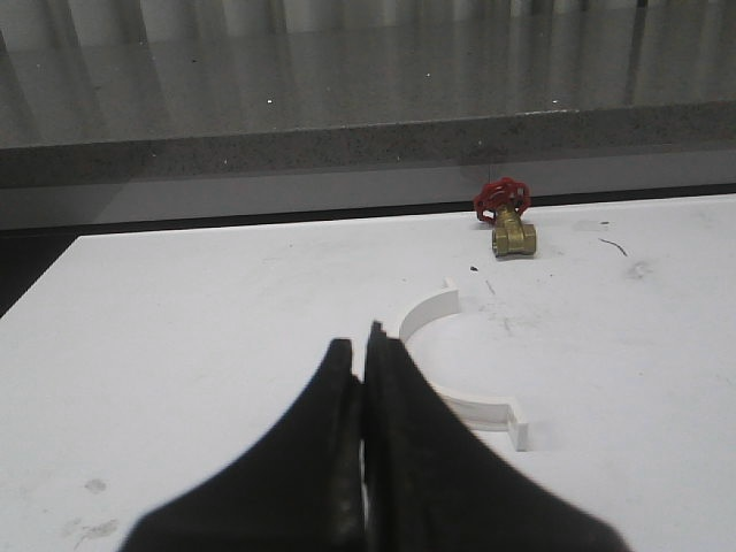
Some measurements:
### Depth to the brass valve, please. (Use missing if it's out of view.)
0.472 m

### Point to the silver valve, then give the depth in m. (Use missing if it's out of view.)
missing

